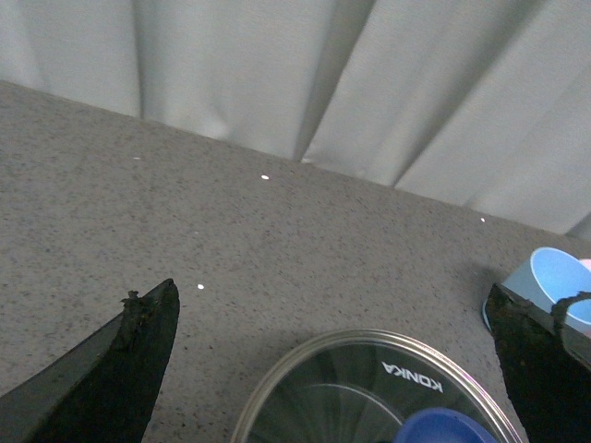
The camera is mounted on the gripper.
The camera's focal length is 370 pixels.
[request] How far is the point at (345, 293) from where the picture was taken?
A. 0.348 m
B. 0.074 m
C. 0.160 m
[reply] A
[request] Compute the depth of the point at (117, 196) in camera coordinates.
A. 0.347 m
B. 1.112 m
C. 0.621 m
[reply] A
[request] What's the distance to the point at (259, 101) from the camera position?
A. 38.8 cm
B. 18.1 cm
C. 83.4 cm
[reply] A
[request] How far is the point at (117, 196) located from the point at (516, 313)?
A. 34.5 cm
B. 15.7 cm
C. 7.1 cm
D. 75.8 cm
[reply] A
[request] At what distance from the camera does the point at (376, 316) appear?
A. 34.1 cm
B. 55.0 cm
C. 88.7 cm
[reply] A
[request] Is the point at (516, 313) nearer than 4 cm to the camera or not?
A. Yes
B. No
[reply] B
